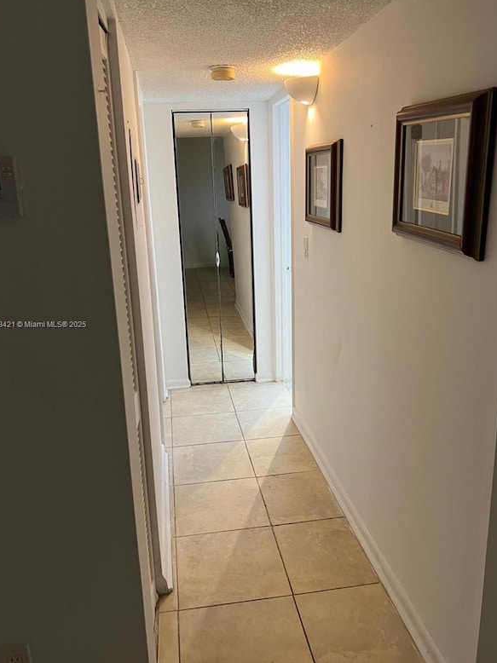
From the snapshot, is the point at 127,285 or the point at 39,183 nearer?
the point at 39,183

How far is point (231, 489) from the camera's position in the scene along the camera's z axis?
9.04 feet

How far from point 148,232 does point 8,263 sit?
2262 mm

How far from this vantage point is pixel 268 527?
246cm

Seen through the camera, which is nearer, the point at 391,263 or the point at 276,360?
the point at 391,263

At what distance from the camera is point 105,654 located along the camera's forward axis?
1418 mm

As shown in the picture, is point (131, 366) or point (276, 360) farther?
point (276, 360)

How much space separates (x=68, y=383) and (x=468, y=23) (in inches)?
50.1

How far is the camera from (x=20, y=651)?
138 cm

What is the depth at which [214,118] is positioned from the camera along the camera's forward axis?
3746 millimetres

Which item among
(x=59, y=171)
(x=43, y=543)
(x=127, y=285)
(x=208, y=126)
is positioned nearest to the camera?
(x=59, y=171)

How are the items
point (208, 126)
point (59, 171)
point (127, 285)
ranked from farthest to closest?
point (208, 126)
point (127, 285)
point (59, 171)

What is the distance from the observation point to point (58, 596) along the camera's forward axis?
4.47ft

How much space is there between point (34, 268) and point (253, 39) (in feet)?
4.60

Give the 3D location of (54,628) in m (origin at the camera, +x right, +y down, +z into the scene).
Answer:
(-0.49, 0.76, 1.38)

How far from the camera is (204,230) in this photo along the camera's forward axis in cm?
399

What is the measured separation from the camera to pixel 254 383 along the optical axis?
13.8 ft

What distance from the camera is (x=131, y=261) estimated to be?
1.75m

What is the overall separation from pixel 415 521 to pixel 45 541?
1.17 m

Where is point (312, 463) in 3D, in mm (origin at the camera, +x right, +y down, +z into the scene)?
(353, 726, 2986)

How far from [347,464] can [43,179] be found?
1910mm

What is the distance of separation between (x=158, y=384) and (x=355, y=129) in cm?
174

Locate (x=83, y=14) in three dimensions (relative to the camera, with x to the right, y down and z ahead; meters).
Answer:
(-0.31, -0.59, 1.00)
